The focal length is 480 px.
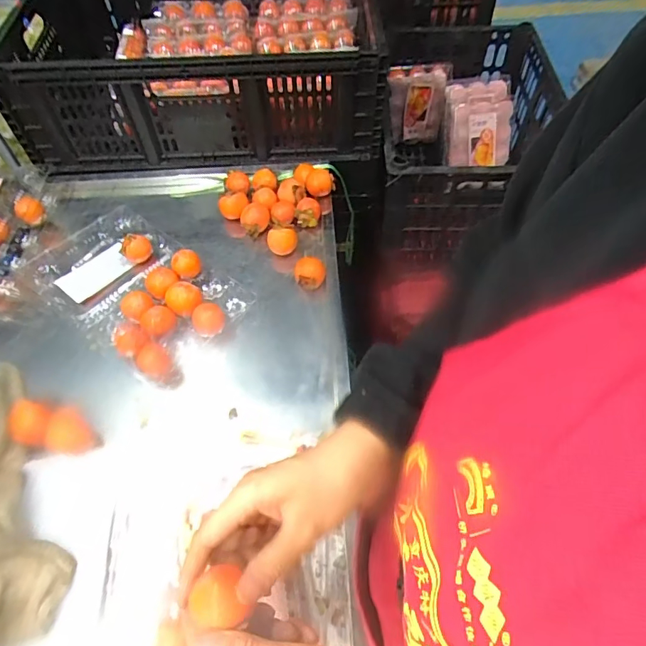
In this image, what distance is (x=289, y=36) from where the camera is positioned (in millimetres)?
847

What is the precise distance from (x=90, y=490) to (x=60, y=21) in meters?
0.901

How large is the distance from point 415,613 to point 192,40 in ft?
2.939

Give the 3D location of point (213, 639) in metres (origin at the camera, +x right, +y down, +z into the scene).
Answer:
(-0.067, 0.193, 0.291)

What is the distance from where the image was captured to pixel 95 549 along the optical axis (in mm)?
513

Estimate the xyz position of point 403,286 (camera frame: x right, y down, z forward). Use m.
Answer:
(0.166, -0.076, 0.990)

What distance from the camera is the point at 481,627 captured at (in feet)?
0.699

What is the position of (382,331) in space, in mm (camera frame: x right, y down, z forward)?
(132, 18, 1060)

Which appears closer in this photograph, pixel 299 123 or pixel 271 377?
pixel 271 377

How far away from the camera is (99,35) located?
94.4 cm

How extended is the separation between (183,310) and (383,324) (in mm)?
528

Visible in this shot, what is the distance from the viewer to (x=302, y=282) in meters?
0.673

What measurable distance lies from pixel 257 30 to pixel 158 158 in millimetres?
292

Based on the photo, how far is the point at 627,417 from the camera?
0.169 m

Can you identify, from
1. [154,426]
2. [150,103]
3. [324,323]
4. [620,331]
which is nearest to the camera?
[620,331]

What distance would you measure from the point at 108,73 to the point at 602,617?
2.590 feet

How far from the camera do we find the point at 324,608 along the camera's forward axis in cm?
49.2

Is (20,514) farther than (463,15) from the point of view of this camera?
No

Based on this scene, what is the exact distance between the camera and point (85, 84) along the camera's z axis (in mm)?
703

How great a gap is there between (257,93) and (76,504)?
60.4 centimetres

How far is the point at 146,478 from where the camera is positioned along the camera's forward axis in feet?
1.833

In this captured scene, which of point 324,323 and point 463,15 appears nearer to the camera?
point 324,323

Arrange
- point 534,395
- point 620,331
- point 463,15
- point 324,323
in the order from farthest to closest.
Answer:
point 463,15, point 324,323, point 534,395, point 620,331
